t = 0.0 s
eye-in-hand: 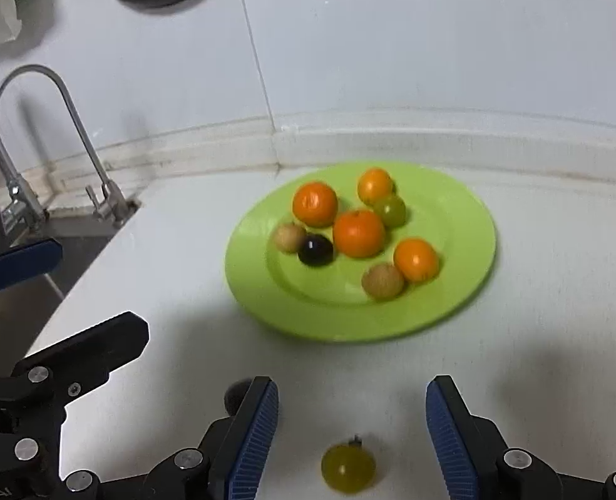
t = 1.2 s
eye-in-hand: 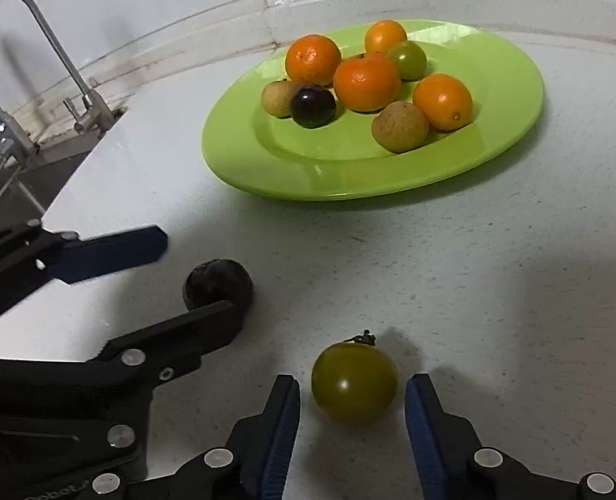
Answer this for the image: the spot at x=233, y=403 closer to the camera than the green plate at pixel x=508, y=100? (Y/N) Y
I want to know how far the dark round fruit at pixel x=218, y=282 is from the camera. ~0.150 meters
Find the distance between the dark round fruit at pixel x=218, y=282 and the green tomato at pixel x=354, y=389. ~0.071 meters
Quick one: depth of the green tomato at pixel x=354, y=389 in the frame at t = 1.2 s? ~0.107 meters
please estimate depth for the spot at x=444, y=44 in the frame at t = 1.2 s ~0.246 meters
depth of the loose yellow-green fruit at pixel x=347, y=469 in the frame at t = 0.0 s ~0.163 meters
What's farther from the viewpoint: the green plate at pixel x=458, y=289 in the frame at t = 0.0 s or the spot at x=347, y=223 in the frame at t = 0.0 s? The spot at x=347, y=223 in the frame at t = 0.0 s
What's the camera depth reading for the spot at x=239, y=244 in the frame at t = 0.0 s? ~0.325 meters
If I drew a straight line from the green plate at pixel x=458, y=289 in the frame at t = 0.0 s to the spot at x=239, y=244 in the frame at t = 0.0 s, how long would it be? ~0.182 meters
